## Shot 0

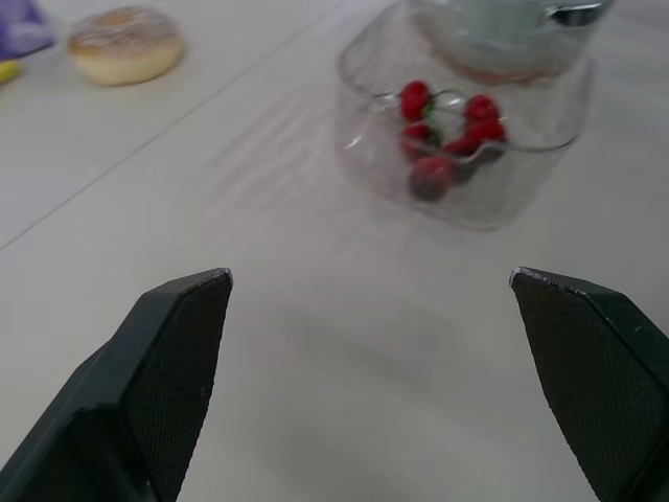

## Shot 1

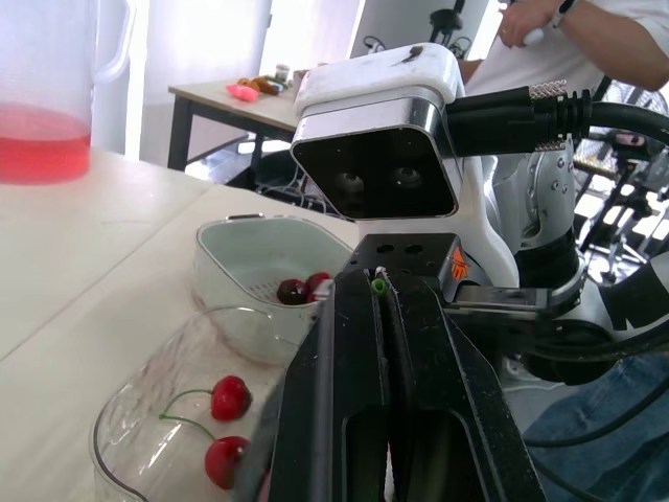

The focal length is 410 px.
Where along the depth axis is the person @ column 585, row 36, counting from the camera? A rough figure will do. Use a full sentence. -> The camera's distance to the person @ column 585, row 36 comes out to 90 centimeters.
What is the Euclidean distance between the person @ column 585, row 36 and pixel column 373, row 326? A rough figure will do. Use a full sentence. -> The straight-line distance between the person @ column 585, row 36 and pixel column 373, row 326 is 110 centimeters.
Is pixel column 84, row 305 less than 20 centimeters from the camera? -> no
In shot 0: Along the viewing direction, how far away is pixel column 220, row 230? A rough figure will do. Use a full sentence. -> Measured from the camera, pixel column 220, row 230 is 27 centimeters away.
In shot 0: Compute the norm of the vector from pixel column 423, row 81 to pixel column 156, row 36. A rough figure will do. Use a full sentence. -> Taking depth into account, pixel column 423, row 81 and pixel column 156, row 36 are 23 centimeters apart.
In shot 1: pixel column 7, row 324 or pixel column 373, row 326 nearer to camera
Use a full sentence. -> Of pixel column 7, row 324 and pixel column 373, row 326, the lower depth value goes to pixel column 373, row 326.
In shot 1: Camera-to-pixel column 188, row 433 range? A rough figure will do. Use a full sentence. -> The scene depth at pixel column 188, row 433 is 27 centimeters.
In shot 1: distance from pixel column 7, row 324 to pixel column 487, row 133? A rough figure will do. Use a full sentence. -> The distance separating pixel column 7, row 324 and pixel column 487, row 133 is roughly 39 centimeters.
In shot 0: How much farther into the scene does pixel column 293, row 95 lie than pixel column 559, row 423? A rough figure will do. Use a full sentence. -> The extra depth of pixel column 293, row 95 over pixel column 559, row 423 is 28 centimeters.
